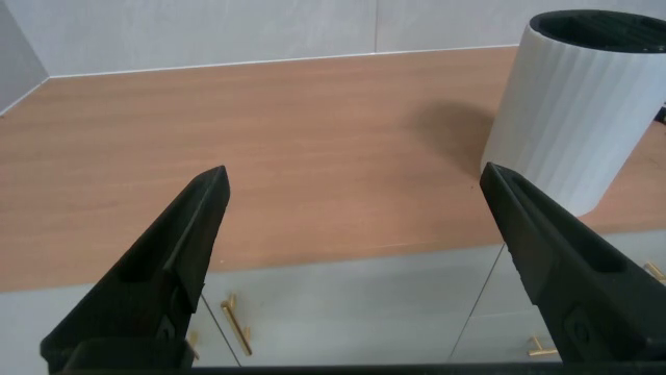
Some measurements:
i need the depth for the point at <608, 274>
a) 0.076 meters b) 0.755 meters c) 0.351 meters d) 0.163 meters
a
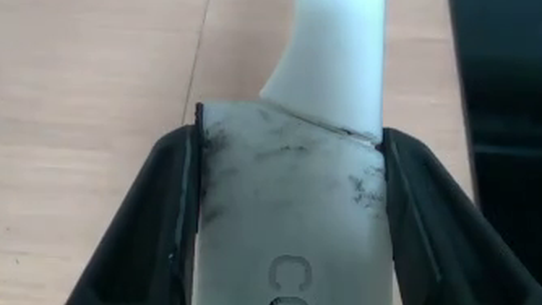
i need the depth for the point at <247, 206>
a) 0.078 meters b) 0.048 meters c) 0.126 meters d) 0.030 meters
c
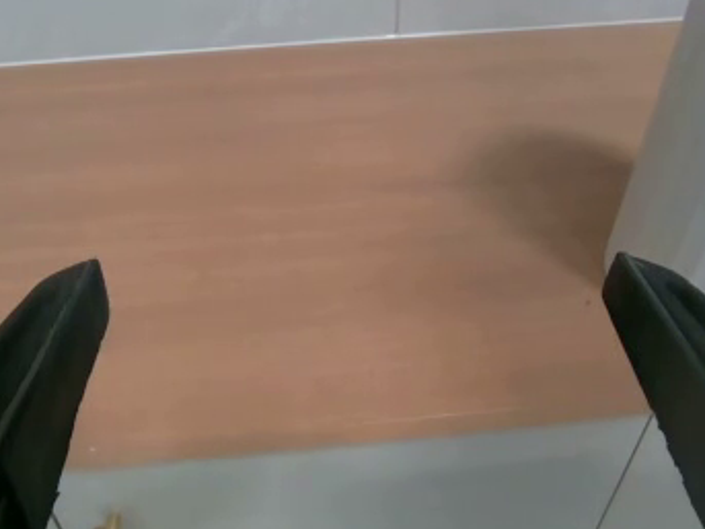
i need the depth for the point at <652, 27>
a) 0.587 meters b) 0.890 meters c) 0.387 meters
b
